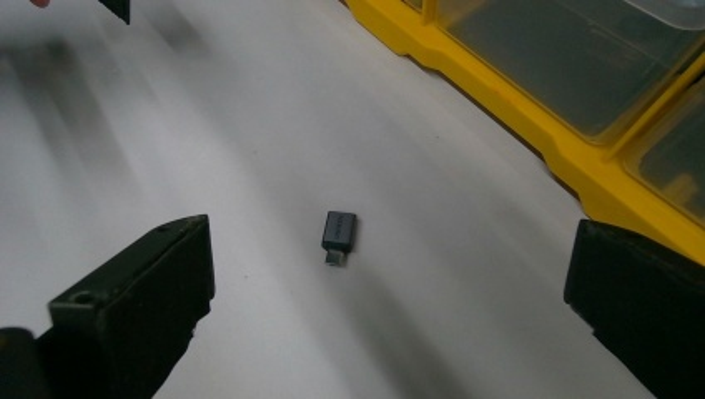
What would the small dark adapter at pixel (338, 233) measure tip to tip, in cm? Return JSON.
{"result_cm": 2.6}
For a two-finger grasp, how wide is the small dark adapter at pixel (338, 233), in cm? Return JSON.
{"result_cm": 1.4}
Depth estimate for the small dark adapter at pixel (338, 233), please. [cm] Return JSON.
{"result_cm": 17.5}
